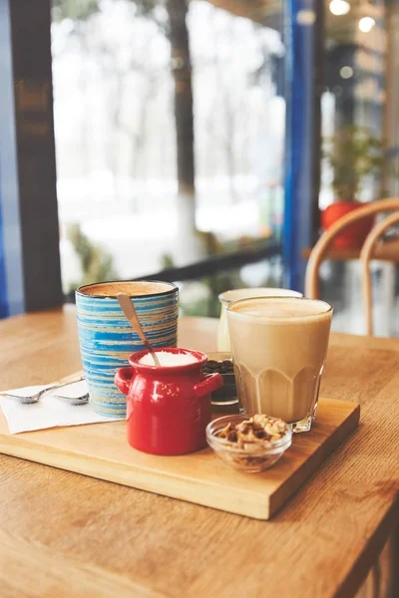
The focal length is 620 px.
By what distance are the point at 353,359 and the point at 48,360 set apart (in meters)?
0.54

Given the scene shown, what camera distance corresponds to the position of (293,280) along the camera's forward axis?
139 inches

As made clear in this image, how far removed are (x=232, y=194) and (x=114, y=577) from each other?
108 inches

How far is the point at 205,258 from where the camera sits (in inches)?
114

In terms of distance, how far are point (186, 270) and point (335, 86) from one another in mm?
1636

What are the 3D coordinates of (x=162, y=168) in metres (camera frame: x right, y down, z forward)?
(-0.16, -0.55, 2.61)

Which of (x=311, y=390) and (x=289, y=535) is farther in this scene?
(x=311, y=390)

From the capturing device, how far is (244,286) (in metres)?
3.21

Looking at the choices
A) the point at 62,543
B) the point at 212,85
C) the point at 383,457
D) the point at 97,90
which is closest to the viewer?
the point at 62,543

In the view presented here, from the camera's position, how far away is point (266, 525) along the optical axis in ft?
1.75

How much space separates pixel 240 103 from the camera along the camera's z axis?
309 cm

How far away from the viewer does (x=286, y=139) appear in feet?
11.0

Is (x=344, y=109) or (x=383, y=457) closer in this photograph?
(x=383, y=457)

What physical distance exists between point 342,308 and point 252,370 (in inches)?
139

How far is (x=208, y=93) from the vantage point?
283 centimetres

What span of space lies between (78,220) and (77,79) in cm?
49

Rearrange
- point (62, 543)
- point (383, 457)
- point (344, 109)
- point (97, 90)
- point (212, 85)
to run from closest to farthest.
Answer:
point (62, 543), point (383, 457), point (97, 90), point (212, 85), point (344, 109)

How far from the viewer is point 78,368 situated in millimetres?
1032

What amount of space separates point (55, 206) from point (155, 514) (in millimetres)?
1239

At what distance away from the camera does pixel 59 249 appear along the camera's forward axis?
1700mm

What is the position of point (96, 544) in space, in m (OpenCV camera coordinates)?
(-0.09, 0.20, 0.51)

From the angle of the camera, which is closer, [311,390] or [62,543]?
[62,543]

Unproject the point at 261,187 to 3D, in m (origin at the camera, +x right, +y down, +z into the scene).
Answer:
(0.34, -0.60, 3.35)
